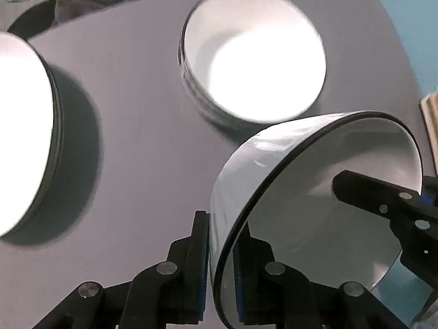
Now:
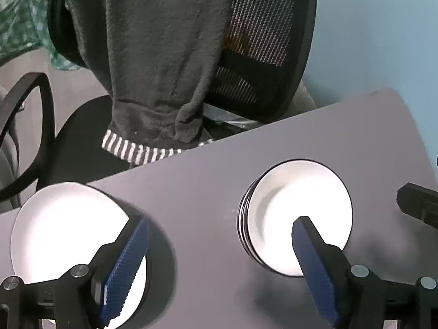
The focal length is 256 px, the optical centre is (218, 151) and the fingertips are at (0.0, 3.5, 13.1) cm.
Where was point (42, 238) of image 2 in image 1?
out of view
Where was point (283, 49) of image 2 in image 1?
out of view
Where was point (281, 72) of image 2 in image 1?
out of view
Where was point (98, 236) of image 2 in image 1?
[11, 109]
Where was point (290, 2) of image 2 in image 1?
out of view
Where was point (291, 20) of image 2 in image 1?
out of view
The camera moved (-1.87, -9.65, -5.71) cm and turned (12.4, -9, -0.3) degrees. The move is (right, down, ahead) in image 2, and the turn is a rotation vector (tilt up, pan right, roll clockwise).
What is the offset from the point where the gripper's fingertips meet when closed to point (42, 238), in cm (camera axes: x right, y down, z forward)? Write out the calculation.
In image 1: out of view, so can't triangulate
Estimated depth ~ 22.9 cm
Right of the camera ~ -20.1 cm
Down from the camera ~ 9.9 cm
Offset = (right, down, depth) - fingertips = (-20.1, 9.9, 22.9) - (0.0, 3.5, 13.1) = (-20.1, 6.4, 9.8) cm
Is that point where the fingertips would close? no
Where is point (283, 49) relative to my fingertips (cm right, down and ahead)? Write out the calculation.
In image 1: out of view, so can't triangulate
Estimated depth ~ 30.8 cm
Right of the camera ~ 8.5 cm
Down from the camera ~ -13.3 cm
Offset = (right, down, depth) - fingertips = (8.5, -13.3, 30.8) - (0.0, 3.5, 13.1) = (8.5, -16.8, 17.7) cm
Is that point where the fingertips would close? no
